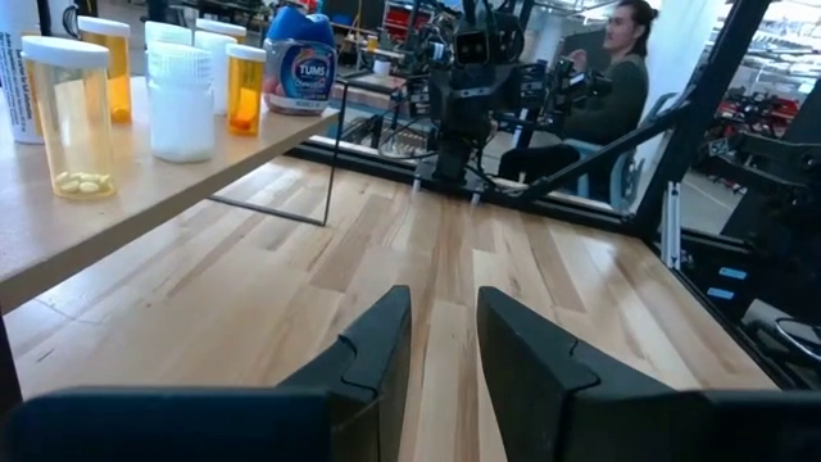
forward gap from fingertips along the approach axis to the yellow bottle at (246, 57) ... 209 millimetres
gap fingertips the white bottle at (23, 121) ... 244 millimetres
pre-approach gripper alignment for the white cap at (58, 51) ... Left: 139 millimetres; up: 67 millimetres
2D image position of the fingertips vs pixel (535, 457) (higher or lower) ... Higher
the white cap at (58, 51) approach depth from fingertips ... 66 millimetres
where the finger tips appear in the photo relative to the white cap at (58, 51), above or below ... Below
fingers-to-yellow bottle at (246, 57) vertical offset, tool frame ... Up: 73 millimetres
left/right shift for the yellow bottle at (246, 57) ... Left: 124 millimetres
